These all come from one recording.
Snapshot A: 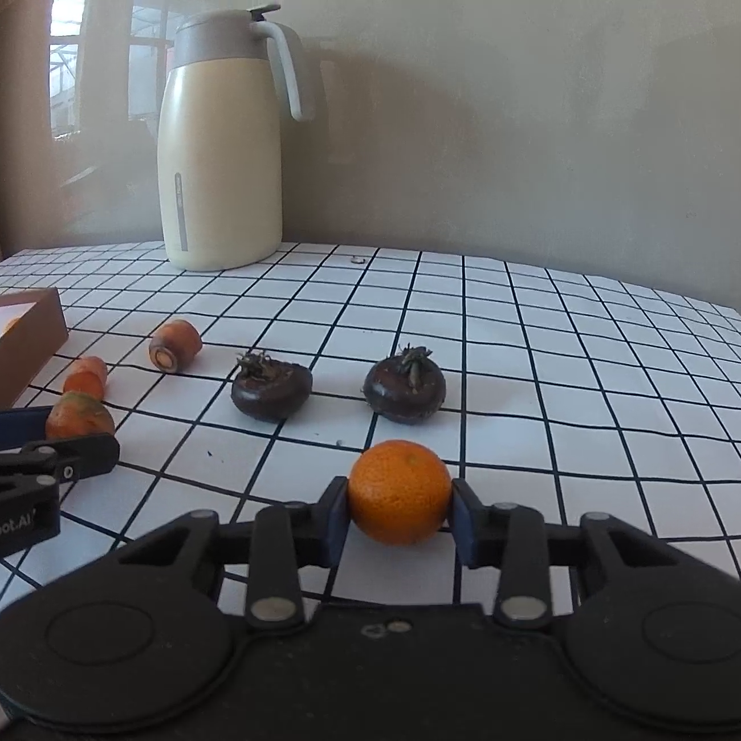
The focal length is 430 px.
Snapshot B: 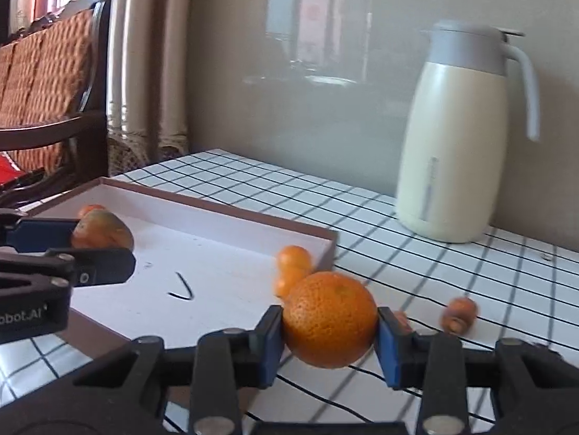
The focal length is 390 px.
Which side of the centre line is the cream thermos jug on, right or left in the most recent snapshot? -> Right.
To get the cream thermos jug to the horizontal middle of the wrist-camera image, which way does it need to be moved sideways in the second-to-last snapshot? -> Right.
